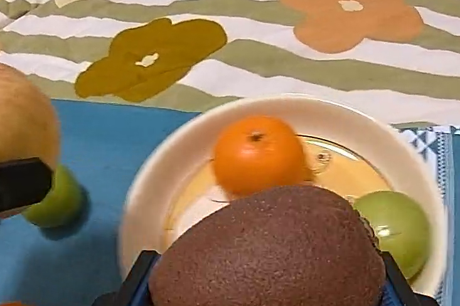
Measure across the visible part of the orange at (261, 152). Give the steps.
True size ≈ 6.0 cm
Edge pixels: (210, 164), (302, 144)
Size in pixels = √((302 - 210)² + (164 - 144)²) = 94 px
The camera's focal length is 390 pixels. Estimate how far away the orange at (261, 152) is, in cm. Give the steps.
Distance from the camera = focal length × true size / size in pixels = 390 × 6.0 / 94 = 24.9 cm
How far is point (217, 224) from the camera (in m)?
0.102
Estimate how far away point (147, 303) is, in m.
0.093
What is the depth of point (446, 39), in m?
0.632
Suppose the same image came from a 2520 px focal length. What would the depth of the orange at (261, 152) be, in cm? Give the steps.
Distance from the camera = focal length × true size / size in pixels = 2520 × 6.0 / 94 = 160.9 cm
